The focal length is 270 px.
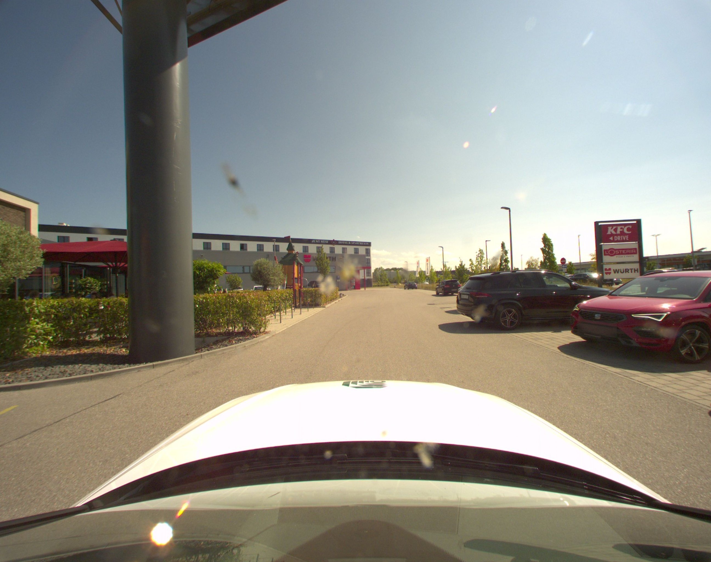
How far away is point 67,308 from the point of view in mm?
6741

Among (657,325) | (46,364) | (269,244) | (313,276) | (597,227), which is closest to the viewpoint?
(657,325)

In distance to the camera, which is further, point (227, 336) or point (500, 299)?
point (500, 299)

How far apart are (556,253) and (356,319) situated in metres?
33.3

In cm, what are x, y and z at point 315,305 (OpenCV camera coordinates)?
(-280, 157, 1647)

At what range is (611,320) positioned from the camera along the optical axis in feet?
16.8

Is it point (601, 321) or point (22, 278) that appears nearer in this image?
point (601, 321)

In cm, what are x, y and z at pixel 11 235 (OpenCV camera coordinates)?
(-798, -99, 609)

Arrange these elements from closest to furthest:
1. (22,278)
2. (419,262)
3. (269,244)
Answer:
(22,278)
(419,262)
(269,244)

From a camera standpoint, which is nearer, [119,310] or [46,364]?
[46,364]

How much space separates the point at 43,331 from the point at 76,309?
2.89 ft

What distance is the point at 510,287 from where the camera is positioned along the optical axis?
26.4ft

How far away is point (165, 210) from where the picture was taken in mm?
5815

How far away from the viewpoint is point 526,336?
686 cm

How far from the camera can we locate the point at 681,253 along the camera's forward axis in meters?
72.4

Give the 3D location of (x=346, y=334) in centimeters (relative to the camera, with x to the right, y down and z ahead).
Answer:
(-39, 154, 748)

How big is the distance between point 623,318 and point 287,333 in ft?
24.8

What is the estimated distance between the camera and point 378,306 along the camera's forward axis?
1624 centimetres

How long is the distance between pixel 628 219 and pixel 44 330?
2485cm

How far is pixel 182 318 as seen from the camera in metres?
6.00

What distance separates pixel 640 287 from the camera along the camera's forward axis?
18.9ft

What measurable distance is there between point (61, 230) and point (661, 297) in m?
80.9

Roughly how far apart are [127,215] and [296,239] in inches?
2805
